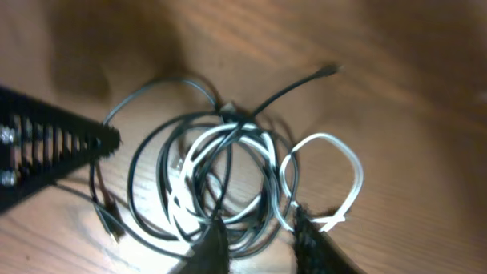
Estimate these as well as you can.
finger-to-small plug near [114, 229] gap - 0.246 m
